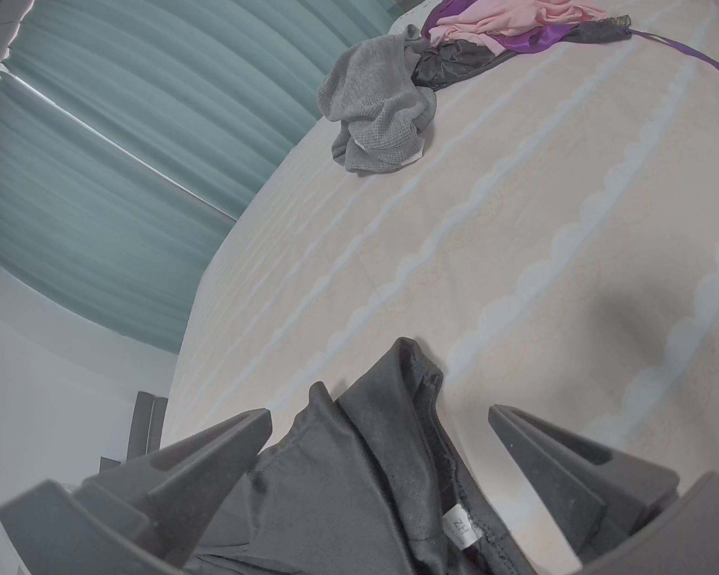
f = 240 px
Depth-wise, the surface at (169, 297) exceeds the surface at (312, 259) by 144.6 centimeters.
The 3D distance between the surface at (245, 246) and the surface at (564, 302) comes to 75.0 centimeters.
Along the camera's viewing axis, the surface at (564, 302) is 9.2 centimeters out.
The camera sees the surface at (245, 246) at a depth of 68.2 centimeters.
